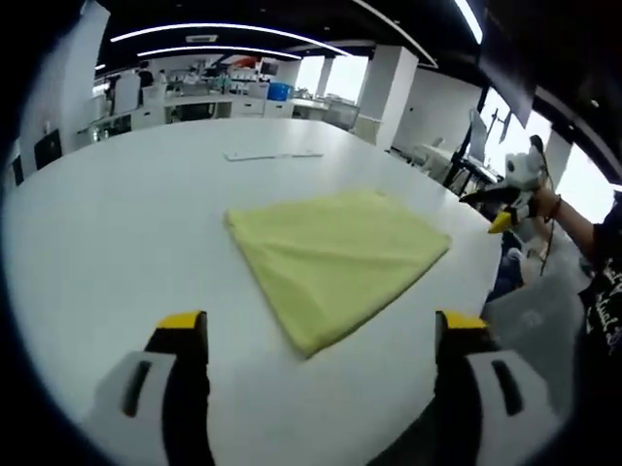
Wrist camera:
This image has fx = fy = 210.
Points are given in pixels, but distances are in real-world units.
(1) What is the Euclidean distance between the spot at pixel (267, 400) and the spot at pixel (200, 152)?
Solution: around 0.561 m
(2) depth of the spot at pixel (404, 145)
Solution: around 4.733 m
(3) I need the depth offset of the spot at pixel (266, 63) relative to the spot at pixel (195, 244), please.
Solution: around 3.731 m
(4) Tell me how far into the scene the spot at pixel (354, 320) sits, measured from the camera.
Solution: around 0.202 m
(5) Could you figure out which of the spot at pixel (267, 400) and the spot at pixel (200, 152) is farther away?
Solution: the spot at pixel (200, 152)
